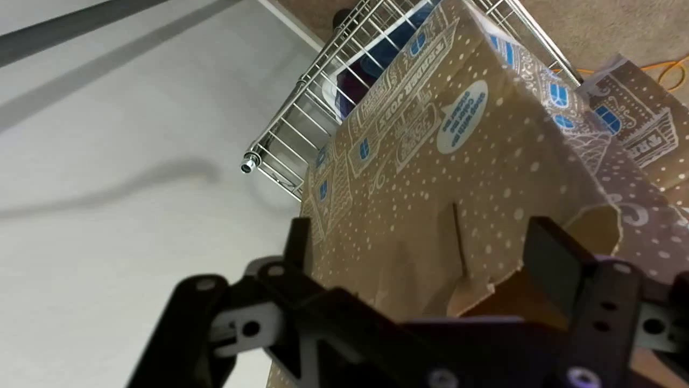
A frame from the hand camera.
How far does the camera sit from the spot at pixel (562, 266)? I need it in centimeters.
approx. 13.4 cm
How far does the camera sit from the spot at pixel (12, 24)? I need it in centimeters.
approx. 63.3 cm
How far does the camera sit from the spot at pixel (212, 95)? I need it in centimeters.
approx. 86.8 cm
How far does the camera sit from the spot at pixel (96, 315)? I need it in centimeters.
approx. 47.3 cm
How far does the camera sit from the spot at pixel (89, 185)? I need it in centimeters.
approx. 56.0 cm
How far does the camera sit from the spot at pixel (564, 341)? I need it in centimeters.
approx. 7.9 cm
